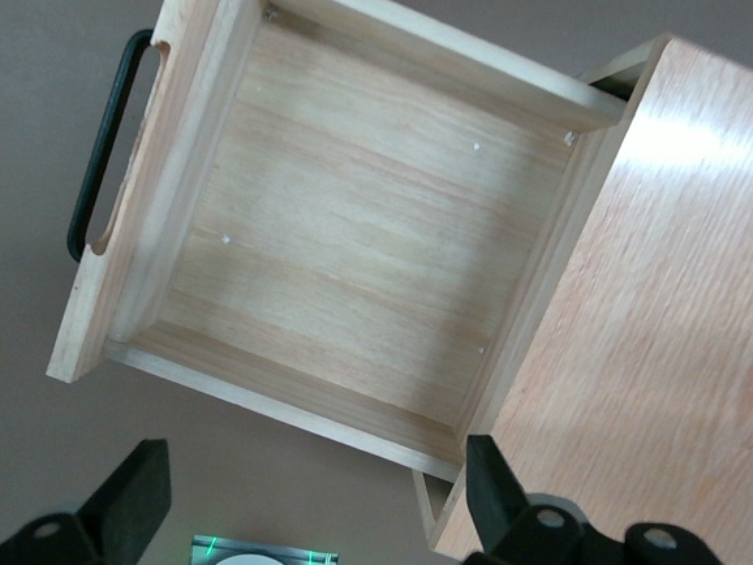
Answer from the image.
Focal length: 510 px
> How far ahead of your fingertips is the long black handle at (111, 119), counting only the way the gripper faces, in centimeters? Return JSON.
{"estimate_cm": 19.5}
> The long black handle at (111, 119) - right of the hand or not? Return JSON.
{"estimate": false}
